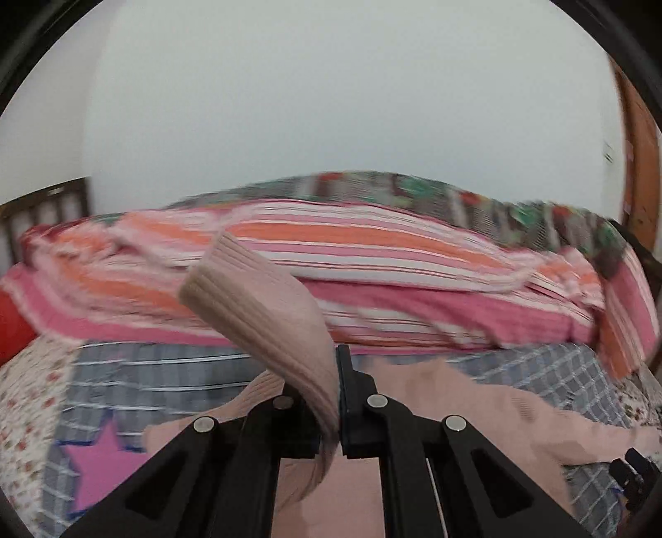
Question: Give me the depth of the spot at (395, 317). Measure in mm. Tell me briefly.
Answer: In camera coordinates, the spot at (395, 317) has a depth of 349 millimeters.

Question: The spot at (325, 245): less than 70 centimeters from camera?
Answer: Yep.

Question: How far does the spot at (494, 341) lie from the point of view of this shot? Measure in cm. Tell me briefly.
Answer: Looking through the camera, the spot at (494, 341) is about 34 centimeters away.

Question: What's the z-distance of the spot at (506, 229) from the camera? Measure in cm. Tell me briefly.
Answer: The spot at (506, 229) has a depth from the camera of 45 centimeters.

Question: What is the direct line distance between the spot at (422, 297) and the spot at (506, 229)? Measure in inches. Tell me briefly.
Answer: The distance from the spot at (422, 297) to the spot at (506, 229) is 13 inches.

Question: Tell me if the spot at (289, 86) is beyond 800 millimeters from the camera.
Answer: Nope.

